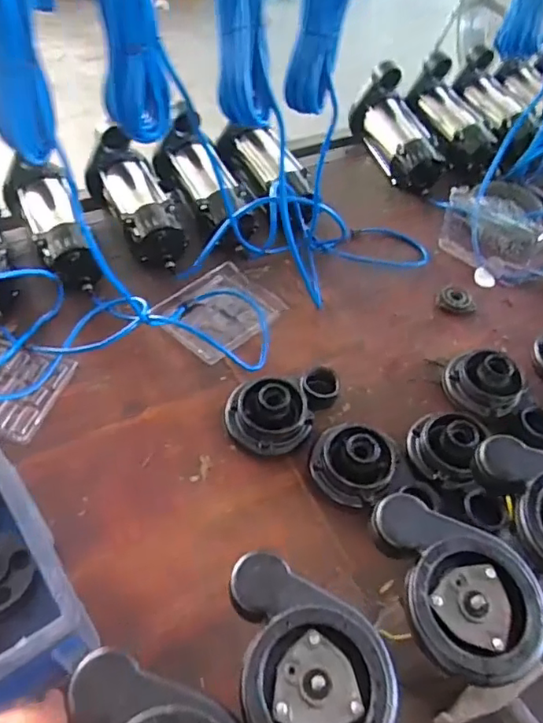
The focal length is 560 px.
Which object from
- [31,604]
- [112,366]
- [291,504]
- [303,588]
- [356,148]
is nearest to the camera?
[303,588]

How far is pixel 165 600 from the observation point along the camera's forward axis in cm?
64.4

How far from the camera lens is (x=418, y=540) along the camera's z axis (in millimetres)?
504

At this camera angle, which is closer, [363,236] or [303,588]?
[303,588]

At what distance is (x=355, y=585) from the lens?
2.172 ft

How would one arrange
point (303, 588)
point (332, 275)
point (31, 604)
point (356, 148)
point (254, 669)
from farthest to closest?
point (356, 148), point (332, 275), point (31, 604), point (303, 588), point (254, 669)

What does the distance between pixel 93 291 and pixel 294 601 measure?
2.003 ft

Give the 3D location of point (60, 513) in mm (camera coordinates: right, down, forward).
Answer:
(-258, 187, 684)

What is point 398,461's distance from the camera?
2.347ft

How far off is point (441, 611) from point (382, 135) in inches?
39.94

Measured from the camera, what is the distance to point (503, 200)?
1169mm

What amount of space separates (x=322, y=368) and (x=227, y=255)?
31.3 centimetres

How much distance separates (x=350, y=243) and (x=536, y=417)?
454mm

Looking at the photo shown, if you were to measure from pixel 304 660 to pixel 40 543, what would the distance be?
260 mm

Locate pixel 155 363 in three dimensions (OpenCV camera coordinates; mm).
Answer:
(-173, 3, 828)

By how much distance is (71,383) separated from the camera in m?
0.791

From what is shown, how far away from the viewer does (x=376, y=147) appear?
48.54 inches

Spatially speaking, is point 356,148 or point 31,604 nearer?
point 31,604

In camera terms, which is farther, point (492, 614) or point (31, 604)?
point (31, 604)

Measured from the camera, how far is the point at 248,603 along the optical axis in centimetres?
46.4

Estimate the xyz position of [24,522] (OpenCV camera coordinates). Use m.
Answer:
(-0.231, 0.150, 0.519)

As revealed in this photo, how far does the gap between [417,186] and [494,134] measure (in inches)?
8.31

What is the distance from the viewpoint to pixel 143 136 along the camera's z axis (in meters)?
0.591
